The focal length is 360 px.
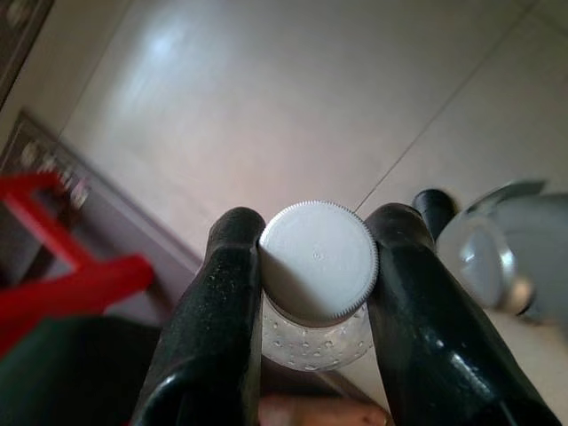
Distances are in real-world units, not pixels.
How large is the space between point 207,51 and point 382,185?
40.6 centimetres

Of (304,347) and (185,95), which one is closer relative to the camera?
(304,347)

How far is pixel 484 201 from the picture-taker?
0.936ft

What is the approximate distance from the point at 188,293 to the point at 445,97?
0.607m

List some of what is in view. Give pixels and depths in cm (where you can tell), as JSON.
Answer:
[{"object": "pale tiled floor", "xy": [292, 98], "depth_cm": 63.3}, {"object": "bottle", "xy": [318, 333]}]

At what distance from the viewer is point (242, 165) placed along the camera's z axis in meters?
0.675

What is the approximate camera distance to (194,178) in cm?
70.6

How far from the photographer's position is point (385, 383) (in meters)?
0.078

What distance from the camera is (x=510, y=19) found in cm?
53.9

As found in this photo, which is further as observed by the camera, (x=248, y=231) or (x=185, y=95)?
(x=185, y=95)

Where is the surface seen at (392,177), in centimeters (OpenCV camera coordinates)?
(18.2, -5.6, 60.1)

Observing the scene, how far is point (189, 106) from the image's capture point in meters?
0.691

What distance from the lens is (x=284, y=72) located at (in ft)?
2.074

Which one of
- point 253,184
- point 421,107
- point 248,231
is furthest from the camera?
point 253,184

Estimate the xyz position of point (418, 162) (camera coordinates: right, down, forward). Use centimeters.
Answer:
(22.1, -8.0, 58.9)

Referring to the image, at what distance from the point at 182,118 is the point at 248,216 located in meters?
0.658

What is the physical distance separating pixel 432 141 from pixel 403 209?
21.22 inches

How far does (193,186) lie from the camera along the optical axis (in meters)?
0.708
